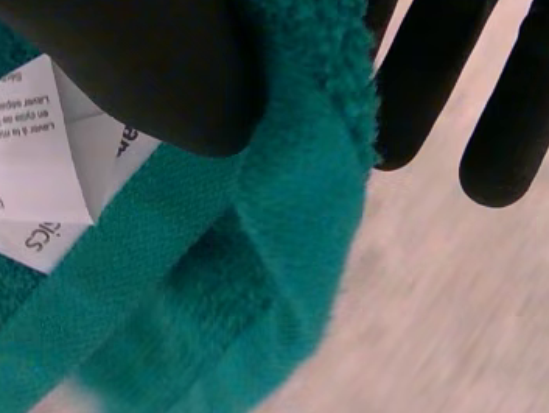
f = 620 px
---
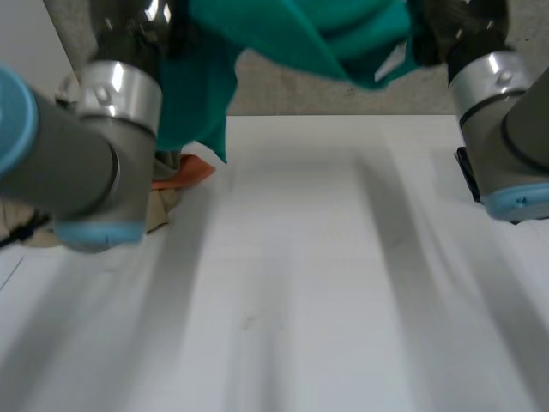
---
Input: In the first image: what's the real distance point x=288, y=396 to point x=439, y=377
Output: 135 millimetres
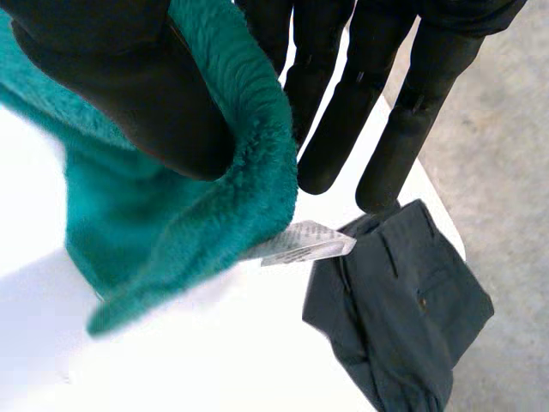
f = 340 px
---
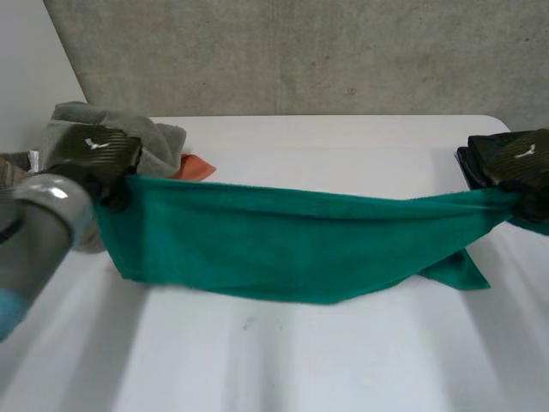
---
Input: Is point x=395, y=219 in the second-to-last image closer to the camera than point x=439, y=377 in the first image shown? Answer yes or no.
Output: Yes
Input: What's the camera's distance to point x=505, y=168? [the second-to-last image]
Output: 581 millimetres
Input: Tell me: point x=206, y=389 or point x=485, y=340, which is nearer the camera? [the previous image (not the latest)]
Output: Point x=206, y=389
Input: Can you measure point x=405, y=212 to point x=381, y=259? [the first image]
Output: 49 millimetres
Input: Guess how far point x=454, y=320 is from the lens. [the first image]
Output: 546 millimetres
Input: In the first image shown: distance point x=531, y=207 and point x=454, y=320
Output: 126 millimetres
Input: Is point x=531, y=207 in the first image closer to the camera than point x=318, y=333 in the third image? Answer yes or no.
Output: No
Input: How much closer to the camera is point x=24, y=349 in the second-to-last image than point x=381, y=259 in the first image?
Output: 358 millimetres
